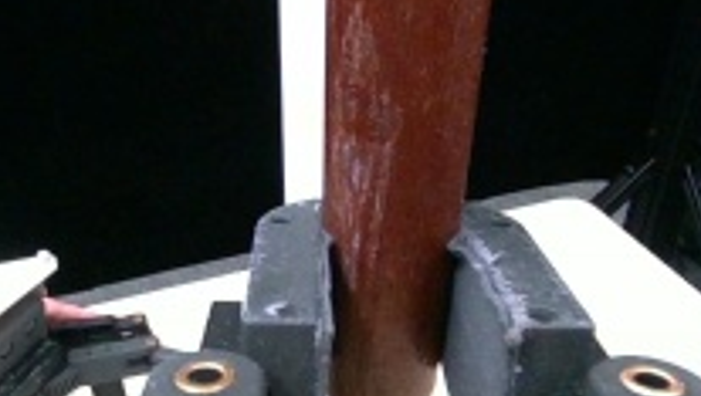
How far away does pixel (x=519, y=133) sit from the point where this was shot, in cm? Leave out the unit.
148.2

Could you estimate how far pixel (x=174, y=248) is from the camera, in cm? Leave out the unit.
130.8

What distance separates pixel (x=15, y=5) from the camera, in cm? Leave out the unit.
98.7

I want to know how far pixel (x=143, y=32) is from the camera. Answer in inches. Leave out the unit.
42.5

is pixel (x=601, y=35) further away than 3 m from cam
no

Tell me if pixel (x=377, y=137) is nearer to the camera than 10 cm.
yes

